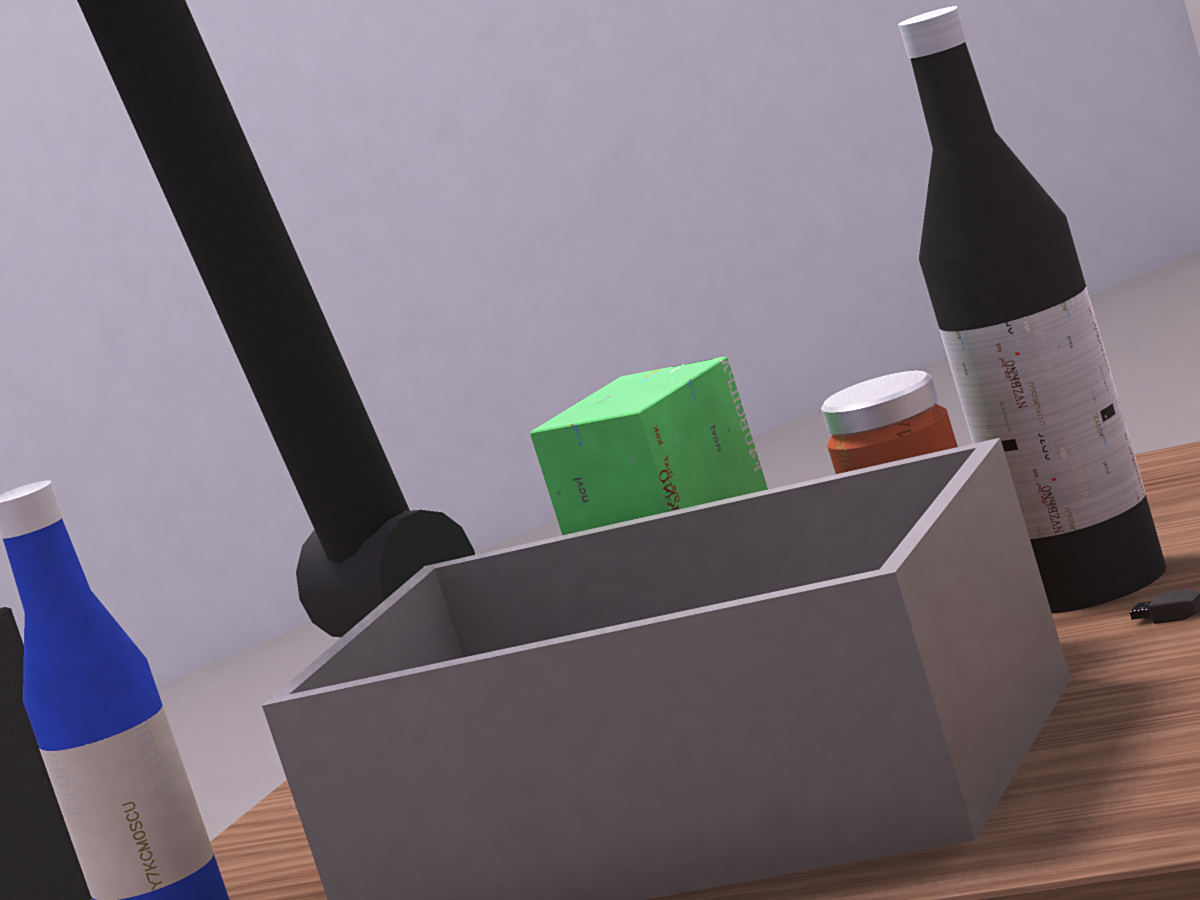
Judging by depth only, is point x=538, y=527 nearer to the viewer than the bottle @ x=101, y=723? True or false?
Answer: false
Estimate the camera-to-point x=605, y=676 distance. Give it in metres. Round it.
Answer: Depth: 1.5 metres.
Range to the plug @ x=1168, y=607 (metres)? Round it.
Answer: The depth is 1.7 metres.
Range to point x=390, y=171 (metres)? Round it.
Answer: It's 5.3 metres away.
